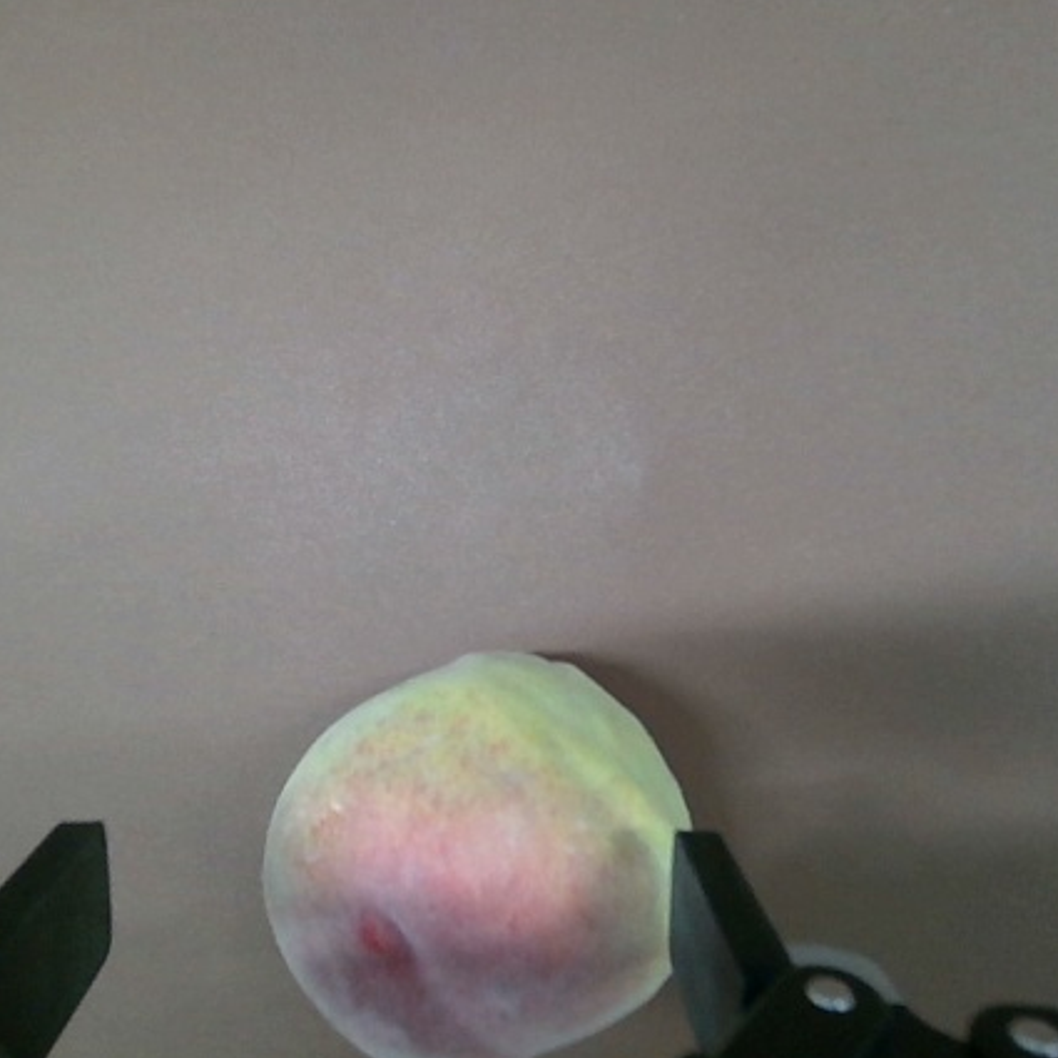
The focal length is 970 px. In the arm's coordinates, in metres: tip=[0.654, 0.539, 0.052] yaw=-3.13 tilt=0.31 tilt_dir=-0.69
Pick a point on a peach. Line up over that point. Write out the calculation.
Peach: pixel (469, 897)
Where the gripper would land: (408, 840)
Error right in the picture ≈ 0.011 m
Error up in the picture ≈ -0.008 m
Picture right, in the arm's axes = (cos(yaw), sin(yaw)) = (cos(-3.13), sin(-3.13)) = (-1.000, -0.012)
Picture up, in the arm's axes = (-sin(yaw), cos(yaw)) = (0.012, -1.000)
Move = error right × picture right + error up × picture up = 0.011 × (-1.000, -0.012) + (-0.008) × (0.012, -1.000) = (-0.011, 0.008) m
Target = tip + move = (0.654, 0.539) + (-0.011, 0.008) = (0.643, 0.547) m
Length of the move = √((-0.011)² + 0.008²) = 0.014 m
Lined up before moving (within 0.02 m)? 0.014 < 0.02, so yes
